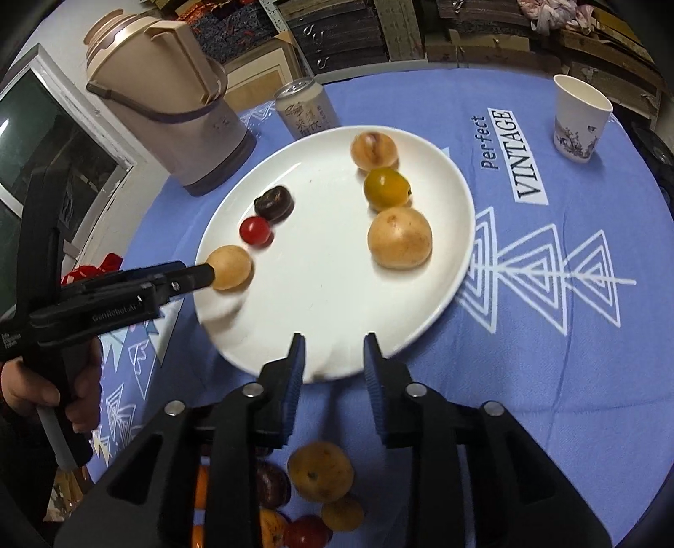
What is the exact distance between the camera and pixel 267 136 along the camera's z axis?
382mm

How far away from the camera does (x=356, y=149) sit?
0.697 ft

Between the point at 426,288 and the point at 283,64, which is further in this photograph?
the point at 283,64

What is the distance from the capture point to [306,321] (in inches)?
7.74

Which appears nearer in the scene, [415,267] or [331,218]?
[415,267]

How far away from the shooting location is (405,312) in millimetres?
164

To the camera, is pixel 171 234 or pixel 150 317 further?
pixel 171 234

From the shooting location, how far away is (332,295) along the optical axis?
0.199 metres

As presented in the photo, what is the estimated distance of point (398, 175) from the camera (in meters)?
0.186

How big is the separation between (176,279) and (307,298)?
4.00 inches

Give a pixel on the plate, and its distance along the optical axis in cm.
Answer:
(329, 261), 21.4 cm

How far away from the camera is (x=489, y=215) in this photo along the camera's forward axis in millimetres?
185

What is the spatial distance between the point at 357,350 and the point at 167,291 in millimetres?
130

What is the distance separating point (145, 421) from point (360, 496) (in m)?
0.266

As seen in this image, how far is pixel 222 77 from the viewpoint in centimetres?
27.1

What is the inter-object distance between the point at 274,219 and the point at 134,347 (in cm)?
27.8

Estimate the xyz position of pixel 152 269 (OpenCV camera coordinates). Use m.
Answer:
(-0.155, -0.007, 0.184)

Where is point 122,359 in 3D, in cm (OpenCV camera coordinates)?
(-32.3, 12.6, 28.5)
